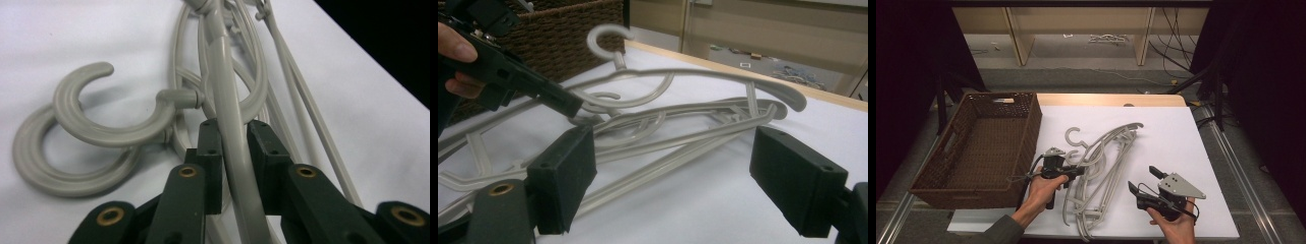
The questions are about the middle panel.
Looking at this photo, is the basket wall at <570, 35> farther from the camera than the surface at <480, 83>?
yes
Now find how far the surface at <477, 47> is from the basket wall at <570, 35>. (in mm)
~239 millimetres
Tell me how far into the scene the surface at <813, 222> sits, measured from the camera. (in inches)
2.8 inches or so.
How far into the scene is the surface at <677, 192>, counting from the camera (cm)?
Maybe 22.7 centimetres.
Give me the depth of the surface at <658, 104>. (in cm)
Approximately 36.1 centimetres.
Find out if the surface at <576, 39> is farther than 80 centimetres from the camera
no
